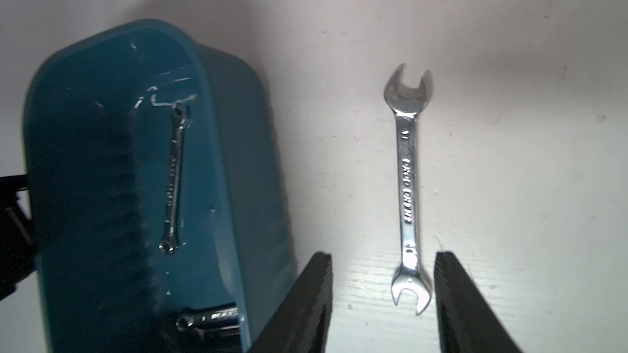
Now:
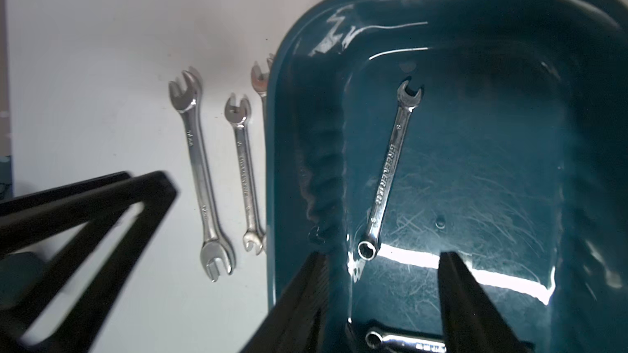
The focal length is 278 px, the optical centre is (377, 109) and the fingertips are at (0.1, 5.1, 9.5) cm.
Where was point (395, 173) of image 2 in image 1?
[179, 178]
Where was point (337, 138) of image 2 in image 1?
[128, 161]
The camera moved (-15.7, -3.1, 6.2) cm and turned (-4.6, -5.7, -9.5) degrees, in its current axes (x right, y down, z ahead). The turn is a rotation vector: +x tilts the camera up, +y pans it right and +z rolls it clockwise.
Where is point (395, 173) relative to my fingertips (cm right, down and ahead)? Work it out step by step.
Same point in image 1: (179, 178)
Lens distortion: small
Without the rotation = (179, 178) rotated by (4.6, 5.7, 9.5) degrees = (214, 123)
Shift in x = 214 − 395 = -181 px
Pixels from centre = 214 − 377 = -163 px
Depth = (focal length × move right − pixels from centre × move ahead) ÷ shift = (278 × (-15.7) − (-163) × 6.2) ÷ (-181) = (-4364.6 − (-1010.6)) ÷ (-181) = -3354 ÷ (-181) = 18.5 cm
Right of the camera ≈ 1.2 cm
Down from the camera ≈ 4.0 cm
Offset = (right, down, depth) − fingertips = (1.2, 4.0, 18.5) − (0.1, 5.1, 9.5) = (1.1, -1.1, 9.0) cm
Would closing now pinch that exact spot? no
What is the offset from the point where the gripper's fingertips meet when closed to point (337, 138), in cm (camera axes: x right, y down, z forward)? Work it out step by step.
Same point in image 1: (128, 161)
Lens distortion: small
Without the rotation = (128, 161) rotated by (4.6, 5.7, 9.5) degrees = (172, 99)
Shift in x = 172 − 337 = -165 px
Pixels from centre = 172 − 377 = -205 px
Depth = (focal length × move right − pixels from centre × move ahead) ÷ shift = (278 × (-15.7) − (-205) × 6.2) ÷ (-165) = (-4364.6 − (-1271)) ÷ (-165) = -3093.6 ÷ (-165) = 18.7 cm
Right of the camera = (x − centre x) × depth ÷ focal length = (337 − 377) × 18.7 ÷ 278 = -2.7 cm
Down from the camera = (y − centre y) × depth ÷ focal length = (138 − 109) × 18.7 ÷ 278 = 2.0 cm
Offset = (right, down, depth) − fingertips = (-2.7, 2.0, 18.7) − (0.1, 5.1, 9.5) = (-2.8, -3.1, 9.2) cm
Would closing now pinch that exact spot? no
